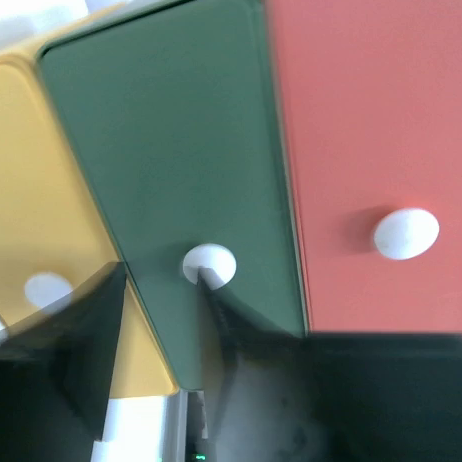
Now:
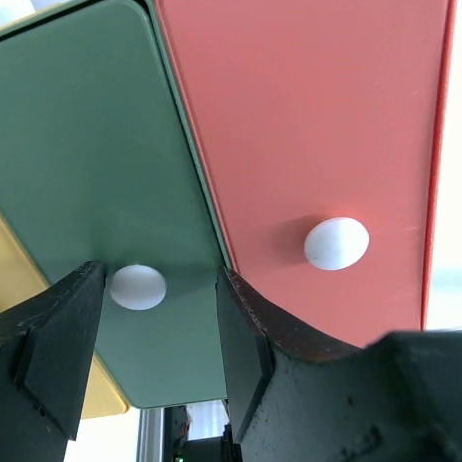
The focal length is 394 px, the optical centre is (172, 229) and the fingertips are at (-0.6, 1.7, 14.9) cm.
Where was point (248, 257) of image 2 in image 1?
[317, 243]
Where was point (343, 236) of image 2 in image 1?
[413, 226]
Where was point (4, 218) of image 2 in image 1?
[95, 195]
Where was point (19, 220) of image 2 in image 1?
[105, 197]
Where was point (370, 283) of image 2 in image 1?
[433, 276]
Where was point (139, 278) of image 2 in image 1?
[212, 256]
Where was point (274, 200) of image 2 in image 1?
[350, 188]
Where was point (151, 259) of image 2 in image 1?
[225, 239]
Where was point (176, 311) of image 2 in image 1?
[241, 291]
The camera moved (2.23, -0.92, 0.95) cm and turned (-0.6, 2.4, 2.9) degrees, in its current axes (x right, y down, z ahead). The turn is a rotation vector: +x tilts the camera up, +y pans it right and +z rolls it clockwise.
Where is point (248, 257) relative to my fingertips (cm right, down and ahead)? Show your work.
Match in image 1: (317, 243)
Lens distortion: small
Without the rotation = (317, 243) rotated by (0.6, -2.4, -2.9) degrees = (299, 232)
Parallax in x = 299 - 248 = 51 px
Pixels from centre = 299 - 172 = 127 px
Depth = (focal length × move right - pixels from centre × move ahead) / parallax = (394 × 2.23 - 127 × 0.95) / 51 = (878.62 - 120.65) / 51 = 757.97 / 51 = 14.9 cm
Right of the camera = (x - centre x) × depth / focal length = (248 - 172) × 14.9 / 394 = 2.9 cm
Down from the camera = (y - centre y) × depth / focal length = (257 - 229) × 14.9 / 394 = 1.1 cm
Offset = (right, down, depth) - fingertips = (2.9, 1.1, 14.9) - (-0.6, 1.7, 14.9) = (3.5, -0.6, 0.0) cm
Would closing now pinch that exact spot? maybe
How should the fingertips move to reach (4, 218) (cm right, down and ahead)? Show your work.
Match in image 1: (95, 195)
Lens distortion: small
Without the rotation = (95, 195) rotated by (0.6, -2.4, -2.9) degrees = (76, 195)
Parallax in x = 76 - 4 = 72 px
Pixels from centre = 76 - 172 = -96 px
Depth = (focal length × move right - pixels from centre × move ahead) / parallax = (394 × 2.23 - (-96) × 0.95) / 72 = (878.62 - (-91.2)) / 72 = 969.82 / 72 = 13.5 cm
Right of the camera = (x - centre x) × depth / focal length = (4 - 172) × 13.5 / 394 = -5.8 cm
Down from the camera = (y - centre y) × depth / focal length = (218 - 229) × 13.5 / 394 = -0.4 cm
Offset = (right, down, depth) - fingertips = (-5.8, -0.4, 13.5) - (-0.6, 1.7, 14.9) = (-5.2, -2.1, -1.4) cm
Would closing now pinch that exact spot? no
